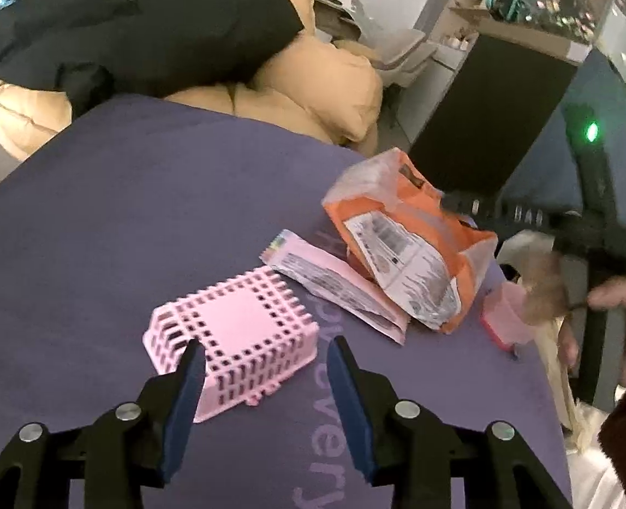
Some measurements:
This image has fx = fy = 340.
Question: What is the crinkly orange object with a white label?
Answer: It is a plastic package with a printed label.

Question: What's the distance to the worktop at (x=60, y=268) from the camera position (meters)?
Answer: 0.164 m

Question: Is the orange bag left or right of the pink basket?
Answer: Right

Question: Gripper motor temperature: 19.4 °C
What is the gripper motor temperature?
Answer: The gripper motor temperature is 19.4 °C.

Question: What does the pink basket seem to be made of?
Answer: Plastic

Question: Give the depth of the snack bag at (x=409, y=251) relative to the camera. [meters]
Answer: 0.257 m

